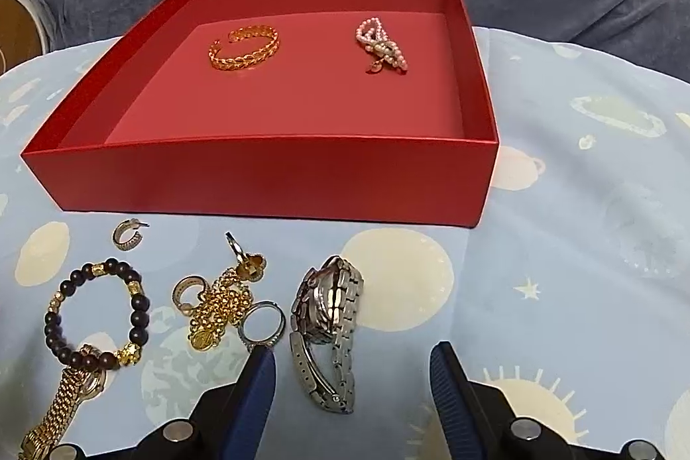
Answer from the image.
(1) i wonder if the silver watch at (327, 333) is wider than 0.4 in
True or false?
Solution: True.
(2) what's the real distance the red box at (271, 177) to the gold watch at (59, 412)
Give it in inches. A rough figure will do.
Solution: 6
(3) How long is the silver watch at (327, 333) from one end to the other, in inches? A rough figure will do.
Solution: 2
